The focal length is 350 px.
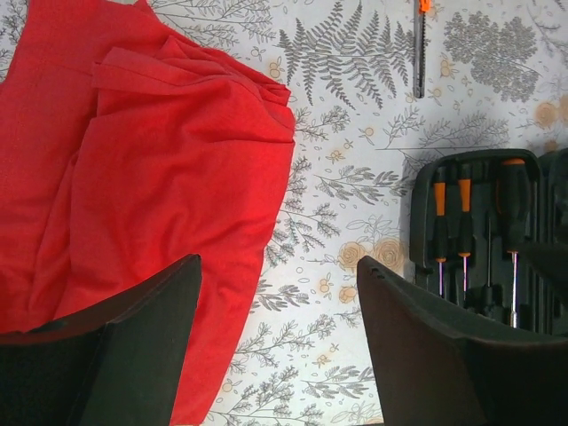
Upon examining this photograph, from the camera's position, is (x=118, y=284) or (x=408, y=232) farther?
(x=408, y=232)

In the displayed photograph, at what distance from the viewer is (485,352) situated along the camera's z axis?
54mm

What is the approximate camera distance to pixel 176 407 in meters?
0.280

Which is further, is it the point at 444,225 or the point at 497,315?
the point at 497,315

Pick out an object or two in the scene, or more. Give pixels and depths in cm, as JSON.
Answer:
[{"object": "loose screwdriver", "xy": [417, 53], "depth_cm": 34.2}]

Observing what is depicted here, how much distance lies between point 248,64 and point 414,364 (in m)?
0.285

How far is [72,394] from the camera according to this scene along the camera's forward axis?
2.41 inches

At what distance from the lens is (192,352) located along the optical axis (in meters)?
0.276

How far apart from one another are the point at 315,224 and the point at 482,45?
0.263 meters

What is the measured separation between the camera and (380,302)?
0.113m

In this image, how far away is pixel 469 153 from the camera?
0.327 m

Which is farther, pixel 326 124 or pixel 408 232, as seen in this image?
pixel 408 232

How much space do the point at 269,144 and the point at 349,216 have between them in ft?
0.373

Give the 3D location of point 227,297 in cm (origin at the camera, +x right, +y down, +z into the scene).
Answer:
(-5.0, 6.8, 29.2)

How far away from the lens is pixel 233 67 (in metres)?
0.284

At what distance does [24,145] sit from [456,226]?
1.241 ft

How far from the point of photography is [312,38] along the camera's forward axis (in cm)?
31.5

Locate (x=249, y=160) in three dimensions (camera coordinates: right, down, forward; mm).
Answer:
(-29, -45, 272)
